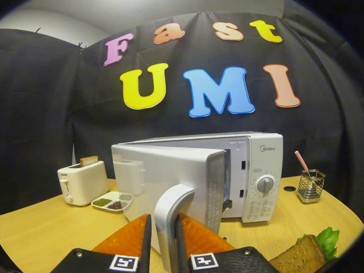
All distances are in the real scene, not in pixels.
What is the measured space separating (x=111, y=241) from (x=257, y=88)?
83.8 centimetres

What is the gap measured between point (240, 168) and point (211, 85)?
571 mm

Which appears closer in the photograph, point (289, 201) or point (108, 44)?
point (289, 201)

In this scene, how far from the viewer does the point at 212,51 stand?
0.762 m

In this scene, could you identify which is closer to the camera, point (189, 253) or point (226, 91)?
point (189, 253)

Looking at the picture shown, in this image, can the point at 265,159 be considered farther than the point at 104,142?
No

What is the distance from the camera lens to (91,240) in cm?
24.4

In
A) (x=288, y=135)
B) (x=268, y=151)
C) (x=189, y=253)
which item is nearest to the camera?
(x=189, y=253)

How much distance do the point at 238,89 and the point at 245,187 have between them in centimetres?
58.6

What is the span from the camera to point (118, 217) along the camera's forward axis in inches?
14.89

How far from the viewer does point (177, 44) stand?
815 mm

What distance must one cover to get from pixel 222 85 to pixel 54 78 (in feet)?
3.598

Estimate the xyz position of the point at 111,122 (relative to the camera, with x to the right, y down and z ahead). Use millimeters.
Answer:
(-423, -108, 889)

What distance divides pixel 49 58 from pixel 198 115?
115.5 cm

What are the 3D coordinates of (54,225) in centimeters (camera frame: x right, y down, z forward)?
(-36.7, 29.1, 26.9)

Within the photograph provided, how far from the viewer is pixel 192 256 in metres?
0.061

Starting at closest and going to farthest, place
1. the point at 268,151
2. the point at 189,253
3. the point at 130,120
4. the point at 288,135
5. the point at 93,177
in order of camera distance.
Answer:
the point at 189,253, the point at 268,151, the point at 93,177, the point at 288,135, the point at 130,120

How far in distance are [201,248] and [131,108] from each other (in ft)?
2.912

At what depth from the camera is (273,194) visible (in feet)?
0.920

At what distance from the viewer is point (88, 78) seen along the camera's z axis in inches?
37.23

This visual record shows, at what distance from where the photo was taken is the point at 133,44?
2.931 ft

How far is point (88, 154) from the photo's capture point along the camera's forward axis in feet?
3.019

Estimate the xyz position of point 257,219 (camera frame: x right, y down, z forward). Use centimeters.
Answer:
(18.8, 21.3, 29.1)
